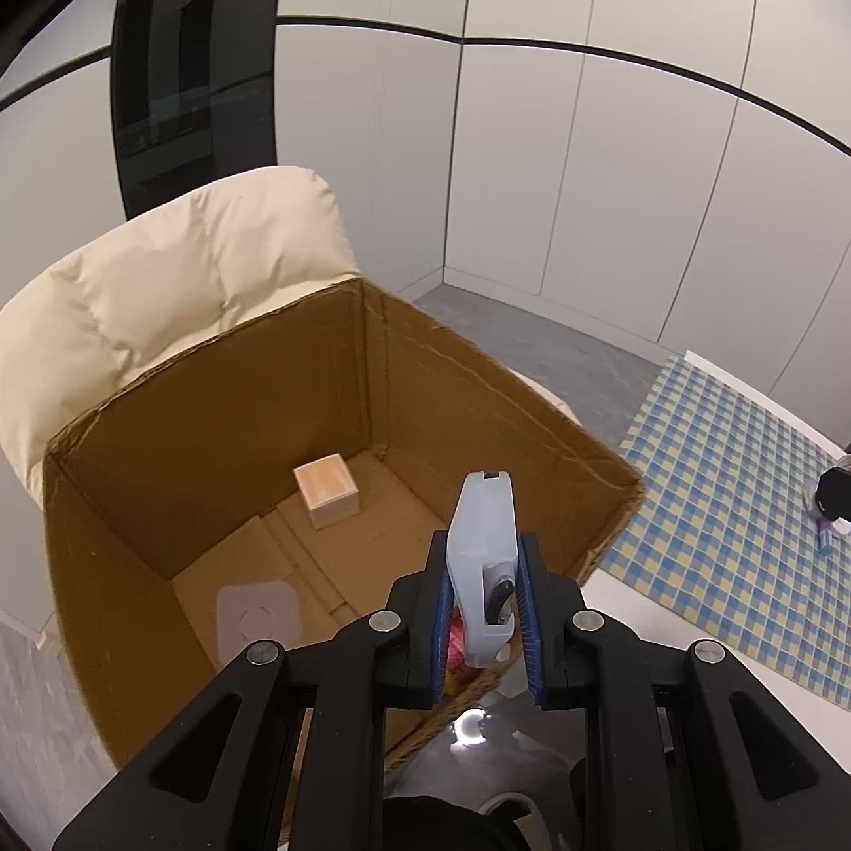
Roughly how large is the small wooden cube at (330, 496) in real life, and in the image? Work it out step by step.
Physical span: about 6.3 cm
Edge pixels: (317, 459), (340, 520)
Apparent span = sqrt((340 - 317)^2 + (520 - 459)^2) = 65 px
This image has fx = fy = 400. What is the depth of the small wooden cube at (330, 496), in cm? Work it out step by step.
Depth = focal length * physical span / apparent span = 400 * 6.3 / 65 = 38.8 cm
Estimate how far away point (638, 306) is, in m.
1.257
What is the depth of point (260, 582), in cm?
32.6
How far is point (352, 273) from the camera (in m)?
0.458
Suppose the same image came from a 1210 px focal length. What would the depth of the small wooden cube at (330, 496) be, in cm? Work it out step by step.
Depth = focal length * physical span / apparent span = 1210 * 6.3 / 65 = 117.3 cm
